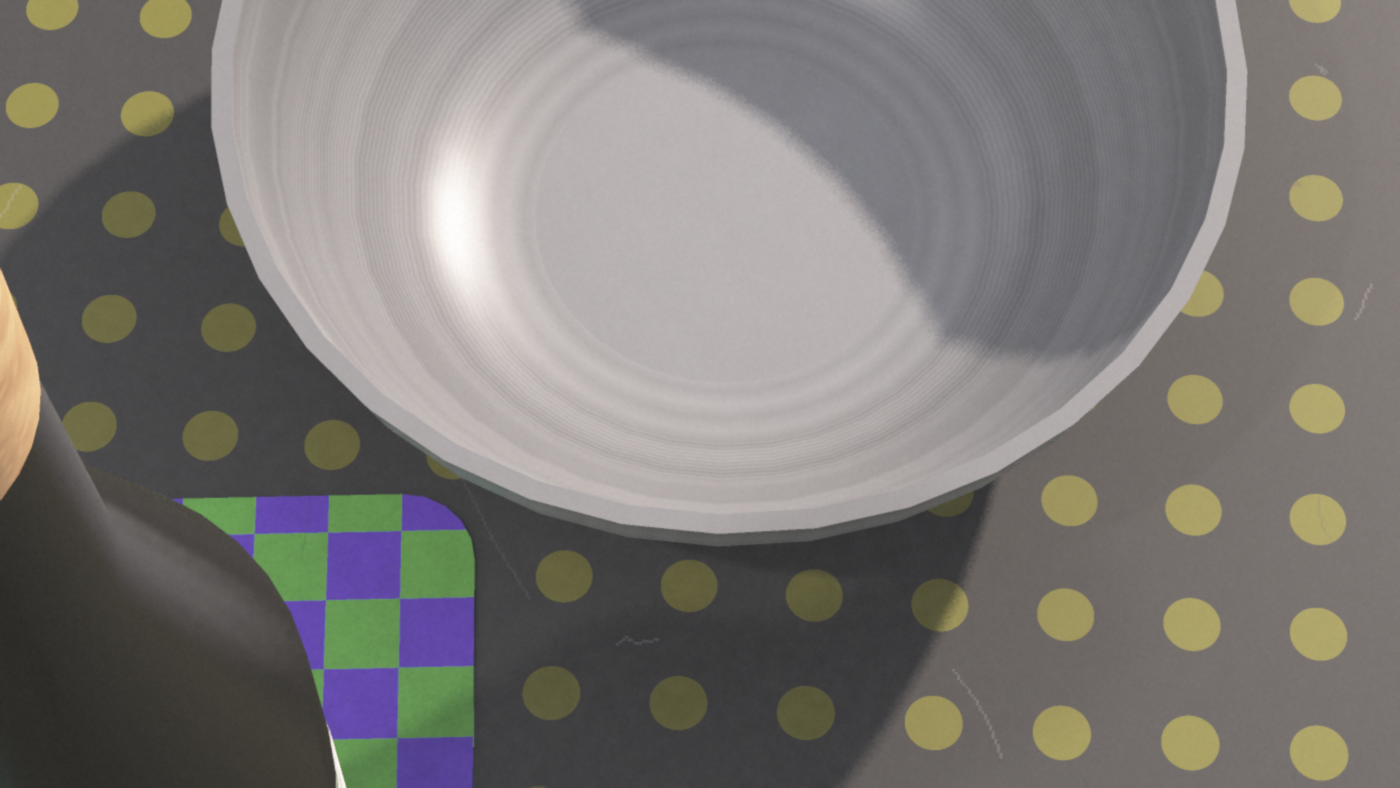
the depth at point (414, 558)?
49.3 cm
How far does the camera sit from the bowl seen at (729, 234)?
51.6 cm
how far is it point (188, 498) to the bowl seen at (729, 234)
9.6 cm
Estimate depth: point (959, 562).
49.4 cm
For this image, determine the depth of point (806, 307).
51.0 cm
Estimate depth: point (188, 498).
49.9 cm
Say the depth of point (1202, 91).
48.5 cm
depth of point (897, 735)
48.1 cm
